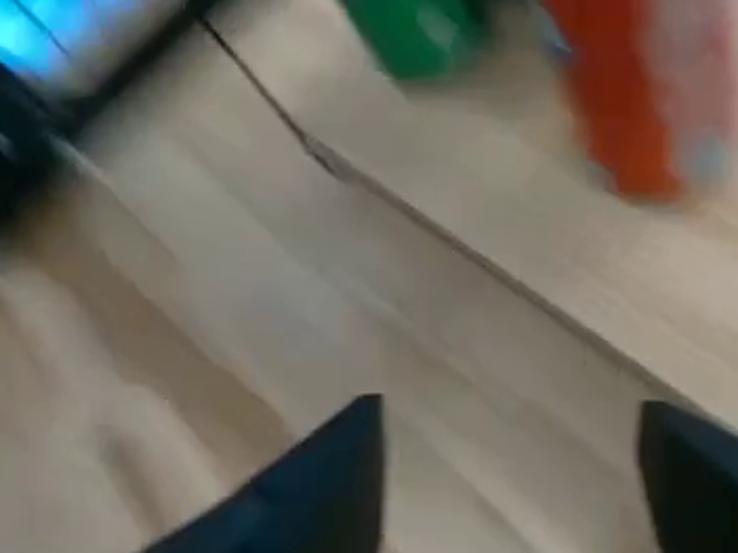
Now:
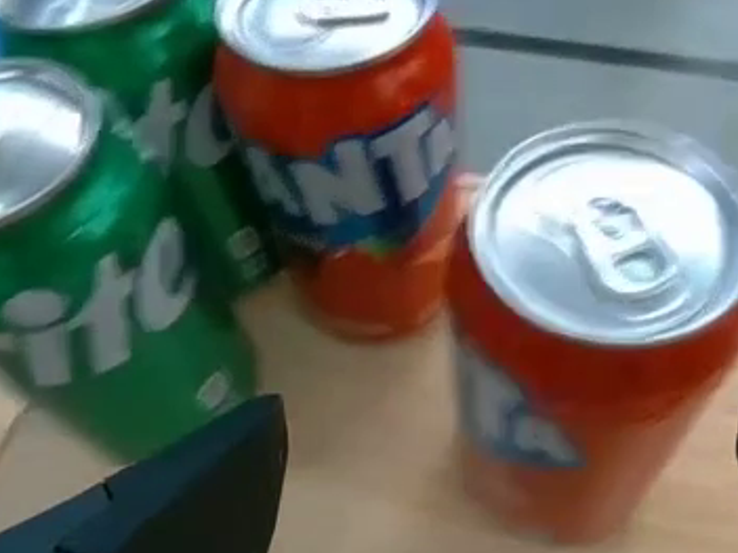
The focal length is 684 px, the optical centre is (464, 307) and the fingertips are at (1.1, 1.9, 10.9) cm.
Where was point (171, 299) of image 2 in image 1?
out of view
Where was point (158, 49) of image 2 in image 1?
out of view
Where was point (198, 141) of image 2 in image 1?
out of view
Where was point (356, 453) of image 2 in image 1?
[528, 112]
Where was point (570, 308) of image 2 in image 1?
out of view
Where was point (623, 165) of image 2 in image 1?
out of view
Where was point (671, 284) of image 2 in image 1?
out of view
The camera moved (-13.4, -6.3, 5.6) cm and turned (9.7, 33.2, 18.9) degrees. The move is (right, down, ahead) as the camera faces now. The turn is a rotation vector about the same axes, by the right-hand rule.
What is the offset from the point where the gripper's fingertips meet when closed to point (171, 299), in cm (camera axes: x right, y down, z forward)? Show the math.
In image 1: out of view, so can't triangulate
Depth ≈ 17.5 cm
Right of the camera = (x - centre x) * depth / focal length = (171 - 464) * 17.5 / 684 = -7.5 cm
Down from the camera = (y - centre y) * depth / focal length = (299 - 307) * 17.5 / 684 = -0.2 cm
Offset = (right, down, depth) - fingertips = (-7.5, -0.2, 17.5) - (1.1, 1.9, 10.9) = (-8.6, -2.1, 6.6) cm
Between the fingers? no
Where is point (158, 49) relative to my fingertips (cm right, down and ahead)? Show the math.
In image 1: out of view, so can't triangulate
Depth ≈ 17.7 cm
Right of the camera = (x - centre x) * depth / focal length = (158 - 464) * 17.7 / 684 = -7.9 cm
Down from the camera = (y - centre y) * depth / focal length = (49 - 307) * 17.7 / 684 = -6.7 cm
Offset = (right, down, depth) - fingertips = (-7.9, -6.7, 17.7) - (1.1, 1.9, 10.9) = (-9.0, -8.6, 6.8) cm
Between the fingers? no
